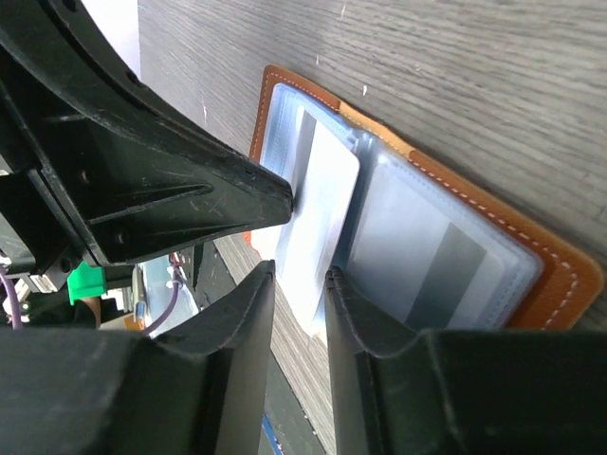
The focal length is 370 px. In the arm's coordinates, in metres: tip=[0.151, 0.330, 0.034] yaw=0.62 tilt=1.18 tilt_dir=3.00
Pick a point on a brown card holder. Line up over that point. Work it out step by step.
Brown card holder: pixel (570, 283)
Spot straight below the gripper: (318, 268)
Gap right in the image ≈ 0.089 m
Gap up in the image ≈ 0.019 m (measured in the arm's xy plane; from this camera angle, the point appears below the landing spot)
Image right, in the arm's axes = (cos(yaw), sin(yaw)) = (cos(0.62), sin(0.62)) = (0.814, 0.581)
Image up, in the arm's axes = (-sin(yaw), cos(yaw)) = (-0.581, 0.814)
Move = gap right × image right + gap up × image up = 0.089 × (0.814, 0.581) + 0.019 × (-0.581, 0.814) = (0.061, 0.067) m
Goal = tip + move = (0.151, 0.330) + (0.061, 0.067) = (0.212, 0.397) m
Distance to move = √(0.061² + 0.067²) = 0.091 m
Lined up to begin with (within 0.02 m)? 0.091 ≥ 0.02, so no
